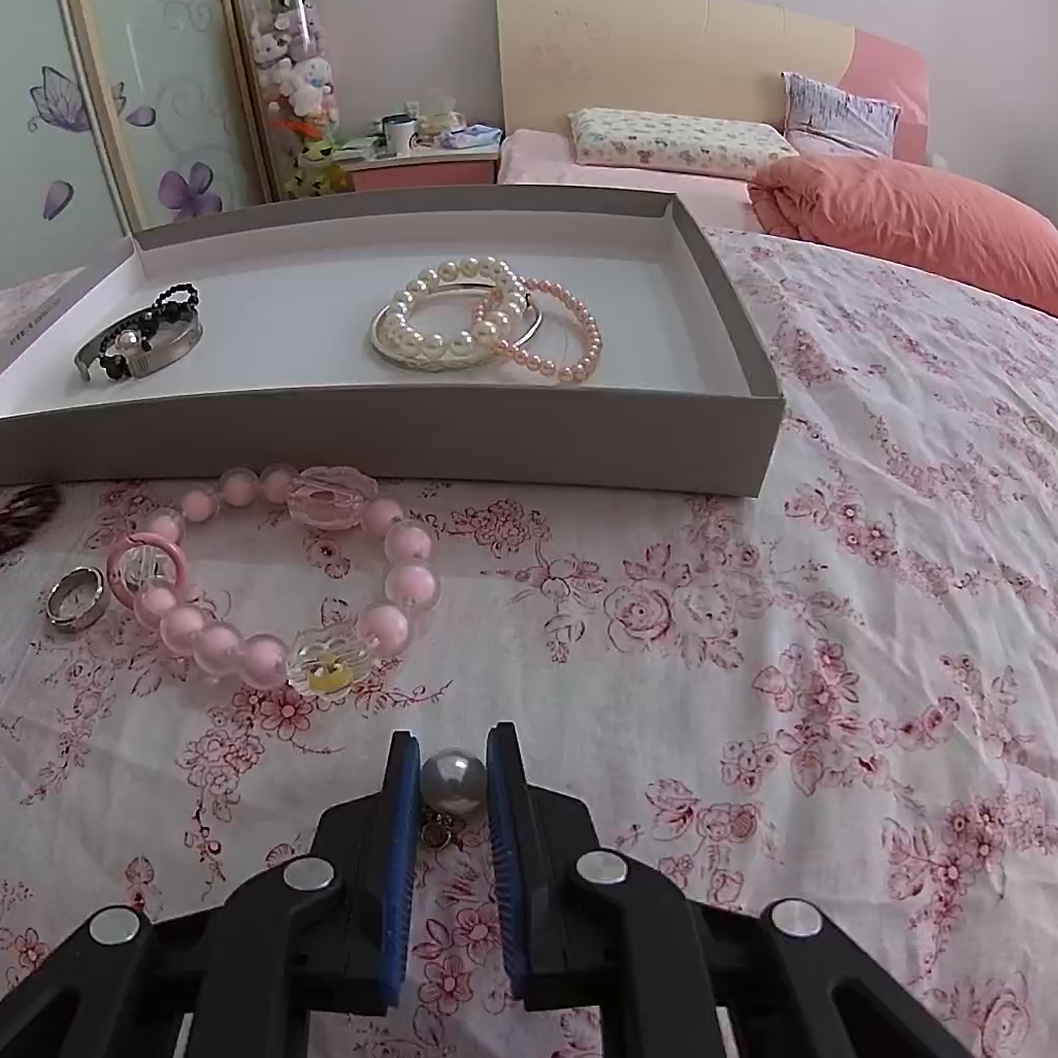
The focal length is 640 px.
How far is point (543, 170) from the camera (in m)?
1.357
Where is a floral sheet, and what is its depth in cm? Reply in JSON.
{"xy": [956, 691], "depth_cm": 12.2}
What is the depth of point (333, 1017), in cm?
9.6
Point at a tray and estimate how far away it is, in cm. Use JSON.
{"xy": [669, 434], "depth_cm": 15.5}
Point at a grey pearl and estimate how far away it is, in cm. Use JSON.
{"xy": [452, 779], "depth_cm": 11.8}
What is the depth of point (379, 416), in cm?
16.4
